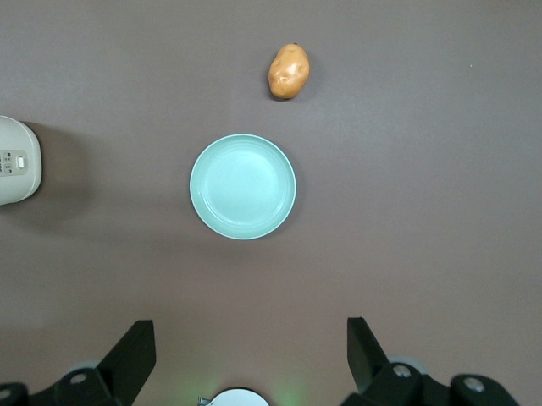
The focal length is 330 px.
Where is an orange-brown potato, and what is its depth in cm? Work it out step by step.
Location: (288, 71)
Edge pixels: (274, 96), (303, 49)
Size in pixels = sqrt((303 - 274)^2 + (96 - 49)^2) = 55 px
Physical size: about 9.0 cm
Depth = focal length * physical size / size in pixels = 330 * 9.0 / 55 = 54.0 cm
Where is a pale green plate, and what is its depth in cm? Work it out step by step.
Location: (243, 187)
Edge pixels: (190, 186), (295, 186)
Size in pixels = 295 - 190 = 105 px
Physical size: about 19.7 cm
Depth = focal length * physical size / size in pixels = 330 * 19.7 / 105 = 61.9 cm
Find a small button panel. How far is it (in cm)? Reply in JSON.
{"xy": [10, 161], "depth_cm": 54.1}
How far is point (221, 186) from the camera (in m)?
0.622
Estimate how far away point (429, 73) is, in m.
0.595
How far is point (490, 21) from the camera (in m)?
0.580
